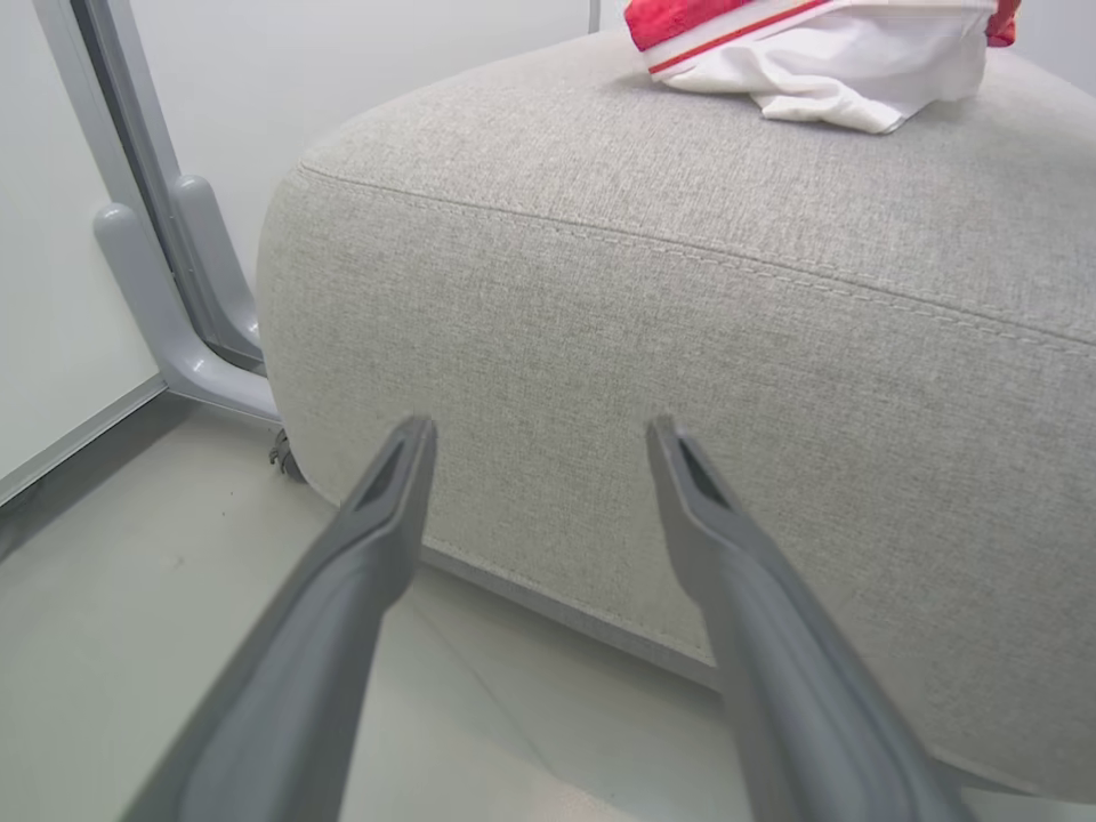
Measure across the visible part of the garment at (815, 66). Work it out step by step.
Actual size ≈ 15.9 cm
Opposite edges: (649, 66), (983, 66)
Size in pixels = 983 - 649 = 334 px
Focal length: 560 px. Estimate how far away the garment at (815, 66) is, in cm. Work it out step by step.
Distance from the camera = focal length * actual size / size in pixels = 560 * 15.9 / 334 = 26.7 cm
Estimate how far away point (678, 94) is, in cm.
29.0
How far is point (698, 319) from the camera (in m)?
0.213
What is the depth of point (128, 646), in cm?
41.1
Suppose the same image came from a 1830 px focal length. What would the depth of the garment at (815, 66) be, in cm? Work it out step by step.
Distance from the camera = focal length * actual size / size in pixels = 1830 * 15.9 / 334 = 87.1 cm
